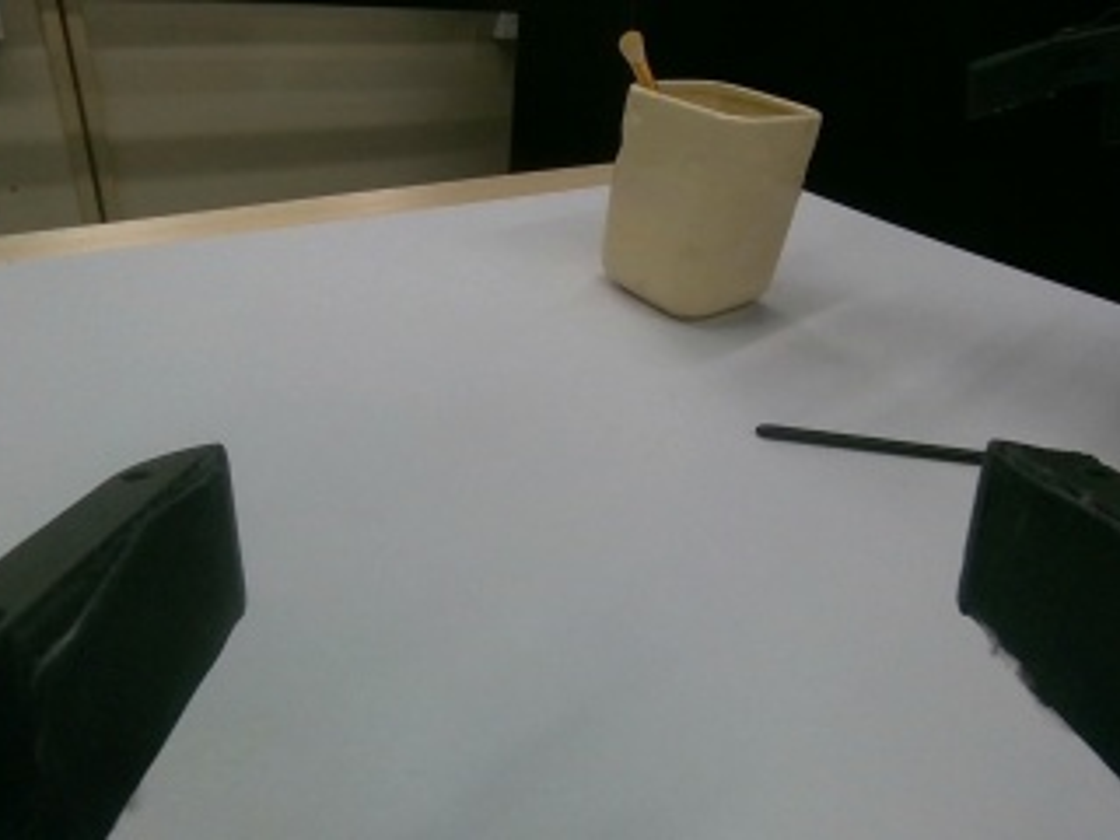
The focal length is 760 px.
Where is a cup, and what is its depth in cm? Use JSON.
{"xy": [719, 138], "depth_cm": 36.4}
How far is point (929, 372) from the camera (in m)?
0.41
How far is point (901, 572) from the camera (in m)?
0.27
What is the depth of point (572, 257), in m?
0.48
